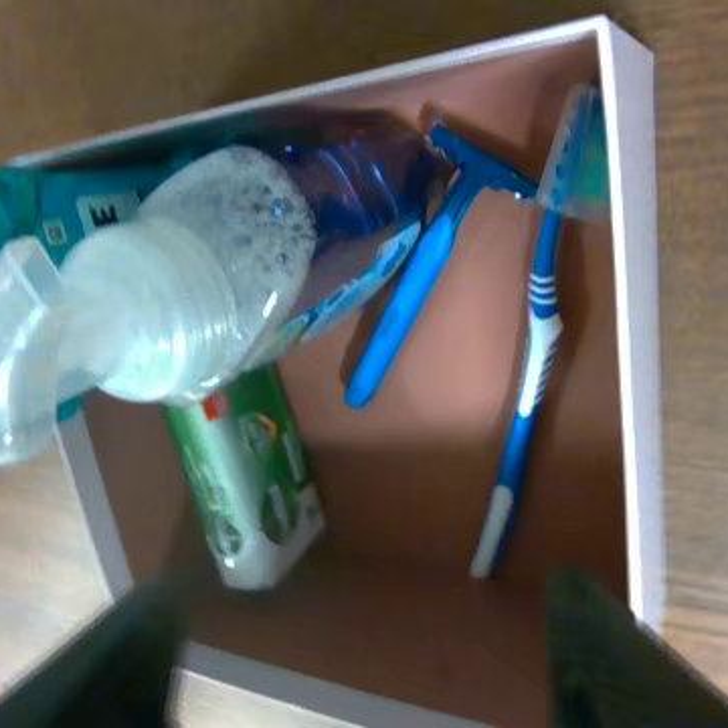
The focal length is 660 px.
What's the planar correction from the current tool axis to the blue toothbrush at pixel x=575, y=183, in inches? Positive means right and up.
2.8, 1.4
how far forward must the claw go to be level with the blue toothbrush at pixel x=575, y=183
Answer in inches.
5.6
